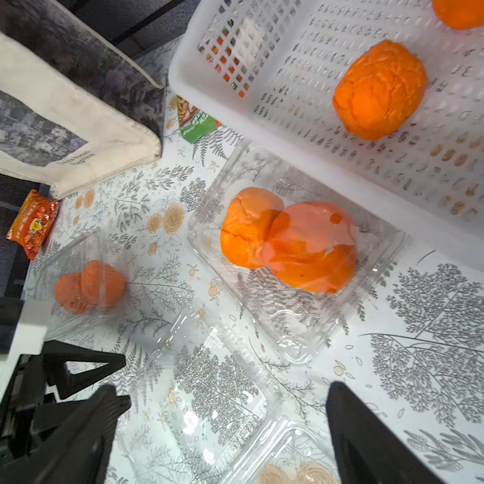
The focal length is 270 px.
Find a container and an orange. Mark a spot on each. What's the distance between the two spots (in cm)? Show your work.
Container: at (297, 316), depth ≈ 26.9 cm
Orange: at (380, 89), depth ≈ 22.3 cm
Difference across the image ≈ 19.4 cm
Depth difference = 26.9 - 22.3 = 4.6 cm
Straight-line distance = sqrt(difference across the image^2 + depth difference^2) = sqrt(19.4^2 + 4.6^2) = 19.9 cm
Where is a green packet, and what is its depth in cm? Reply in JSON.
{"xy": [197, 123], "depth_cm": 40.6}
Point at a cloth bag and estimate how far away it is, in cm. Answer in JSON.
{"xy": [1, 84], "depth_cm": 34.0}
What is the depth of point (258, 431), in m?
0.266
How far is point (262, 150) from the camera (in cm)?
33.8
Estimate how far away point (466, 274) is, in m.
0.205
